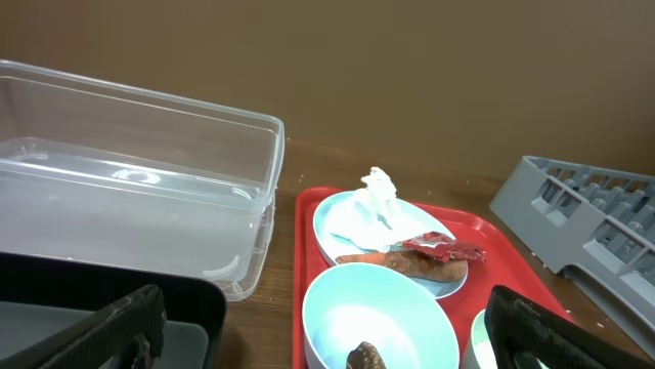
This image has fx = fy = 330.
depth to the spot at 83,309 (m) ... 0.246
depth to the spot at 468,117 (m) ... 0.604
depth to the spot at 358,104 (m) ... 0.586
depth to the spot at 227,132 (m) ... 0.395
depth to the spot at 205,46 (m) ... 0.529
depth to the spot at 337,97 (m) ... 0.579
